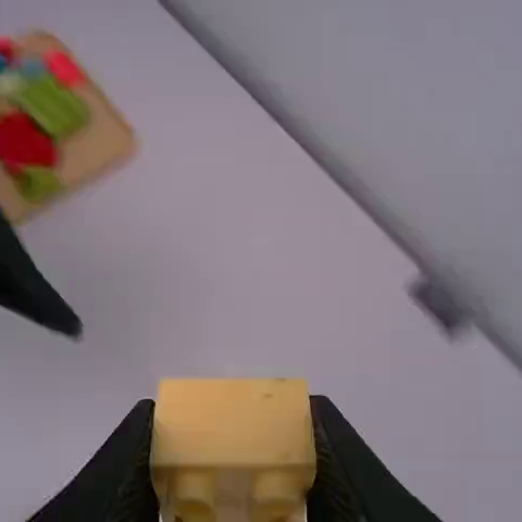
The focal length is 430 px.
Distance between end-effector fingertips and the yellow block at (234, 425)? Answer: Distance is 11 millimetres.
